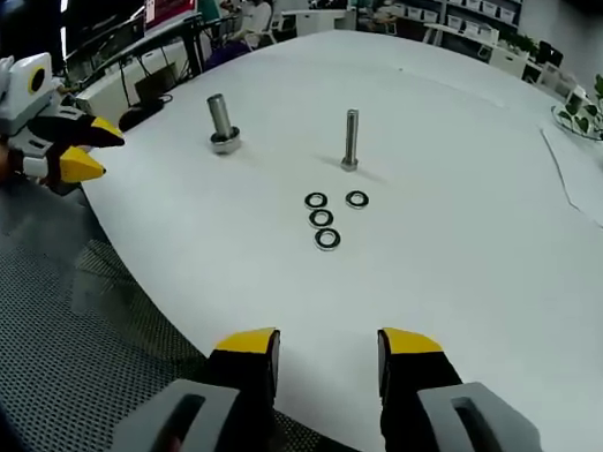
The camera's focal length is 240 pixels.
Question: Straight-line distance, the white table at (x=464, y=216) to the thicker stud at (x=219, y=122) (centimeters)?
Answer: 26.2 centimeters

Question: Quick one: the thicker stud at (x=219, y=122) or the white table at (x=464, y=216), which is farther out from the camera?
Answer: The thicker stud is deeper.

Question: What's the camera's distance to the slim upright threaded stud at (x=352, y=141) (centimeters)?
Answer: 20.4 centimeters.

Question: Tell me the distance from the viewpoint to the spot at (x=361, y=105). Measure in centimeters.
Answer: Its depth is about 31.1 centimeters.

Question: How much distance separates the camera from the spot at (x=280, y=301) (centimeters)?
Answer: That's 15.6 centimeters.

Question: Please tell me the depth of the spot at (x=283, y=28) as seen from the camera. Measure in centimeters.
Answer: 290.6 centimeters or so.

